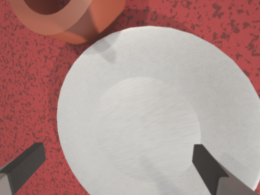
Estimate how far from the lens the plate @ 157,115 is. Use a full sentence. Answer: The plate @ 157,115 is at a depth of 5.9 in.
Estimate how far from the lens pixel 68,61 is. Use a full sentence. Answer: Pixel 68,61 is at a depth of 7.2 in.
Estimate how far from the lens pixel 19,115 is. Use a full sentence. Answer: Pixel 19,115 is at a depth of 9.1 in.
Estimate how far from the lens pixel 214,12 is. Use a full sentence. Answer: Pixel 214,12 is at a depth of 4.8 in.
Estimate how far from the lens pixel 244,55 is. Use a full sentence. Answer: Pixel 244,55 is at a depth of 4.7 in.
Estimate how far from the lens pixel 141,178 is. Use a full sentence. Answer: Pixel 141,178 is at a depth of 6.6 in.
